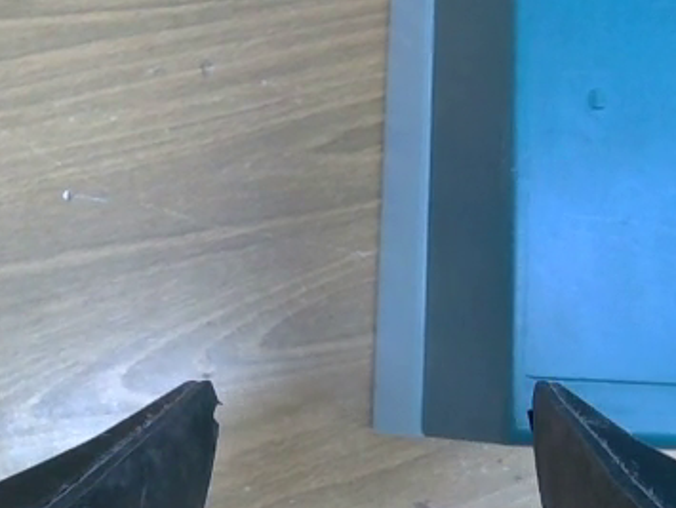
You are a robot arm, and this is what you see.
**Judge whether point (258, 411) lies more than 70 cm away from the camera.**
no

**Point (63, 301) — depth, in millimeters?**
~310 mm

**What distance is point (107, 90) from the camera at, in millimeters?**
~331 mm

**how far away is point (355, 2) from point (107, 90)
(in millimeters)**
~119 mm

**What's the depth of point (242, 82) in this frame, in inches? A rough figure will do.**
~13 in

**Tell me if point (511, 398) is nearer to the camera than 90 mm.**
no

